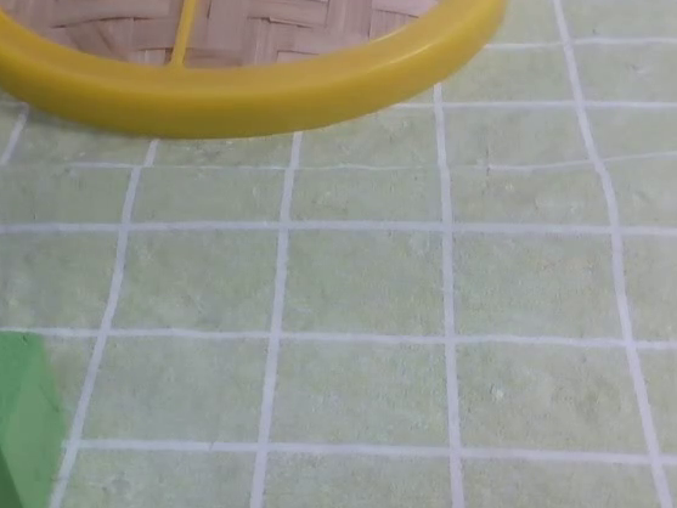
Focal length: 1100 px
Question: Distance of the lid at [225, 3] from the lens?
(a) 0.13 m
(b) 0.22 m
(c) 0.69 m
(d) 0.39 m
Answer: d

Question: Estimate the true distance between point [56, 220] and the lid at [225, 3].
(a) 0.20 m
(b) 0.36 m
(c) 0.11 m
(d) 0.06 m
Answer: c

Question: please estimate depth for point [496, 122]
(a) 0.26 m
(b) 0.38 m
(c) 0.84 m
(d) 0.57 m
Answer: b

